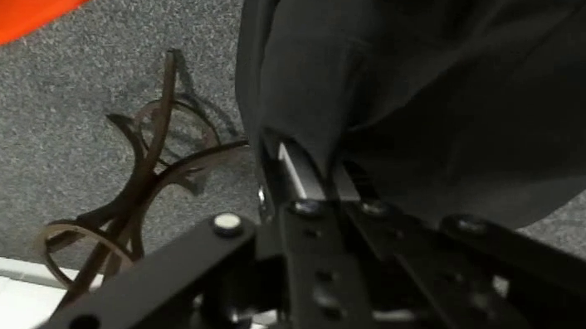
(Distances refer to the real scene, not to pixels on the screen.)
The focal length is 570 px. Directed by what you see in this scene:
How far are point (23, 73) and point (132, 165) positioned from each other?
18.51 inches

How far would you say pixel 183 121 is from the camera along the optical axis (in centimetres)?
167.2

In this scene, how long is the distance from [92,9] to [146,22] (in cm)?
16.9

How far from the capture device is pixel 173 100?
1.549 m

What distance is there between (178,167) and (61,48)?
1.755 feet

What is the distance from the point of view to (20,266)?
96.53 inches

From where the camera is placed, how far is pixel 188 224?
199.0 centimetres

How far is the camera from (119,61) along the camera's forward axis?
1.592 metres

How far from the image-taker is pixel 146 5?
56.97 inches

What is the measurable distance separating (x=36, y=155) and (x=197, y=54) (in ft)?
2.842

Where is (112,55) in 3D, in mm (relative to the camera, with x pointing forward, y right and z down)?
(1586, -526, -320)

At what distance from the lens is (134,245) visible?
1.331 m

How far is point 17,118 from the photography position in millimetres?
1874

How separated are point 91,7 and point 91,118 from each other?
416 mm

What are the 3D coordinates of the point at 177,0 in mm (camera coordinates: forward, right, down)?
(1414, -297, -425)

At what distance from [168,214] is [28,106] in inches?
24.07

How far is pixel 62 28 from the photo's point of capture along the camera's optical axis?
1569 millimetres

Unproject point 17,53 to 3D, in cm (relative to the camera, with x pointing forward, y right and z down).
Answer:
(168.1, -87.7, -35.2)
